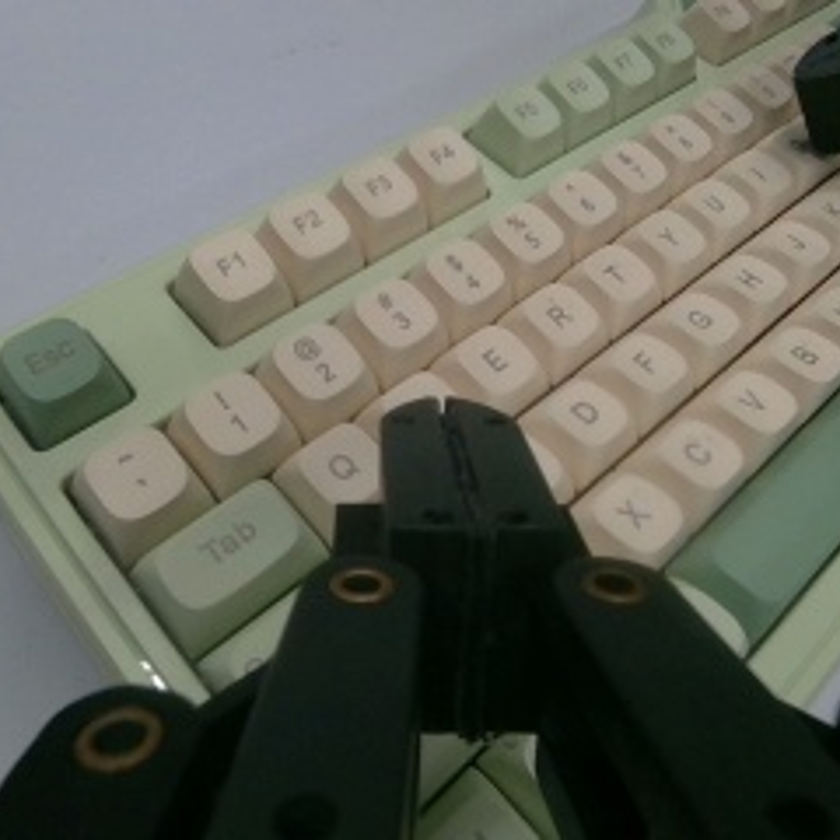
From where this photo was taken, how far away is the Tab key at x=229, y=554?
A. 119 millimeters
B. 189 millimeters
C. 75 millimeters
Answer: A
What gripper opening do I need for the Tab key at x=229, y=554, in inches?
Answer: 0.7 inches
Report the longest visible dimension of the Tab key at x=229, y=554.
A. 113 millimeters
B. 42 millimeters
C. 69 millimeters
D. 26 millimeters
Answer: D
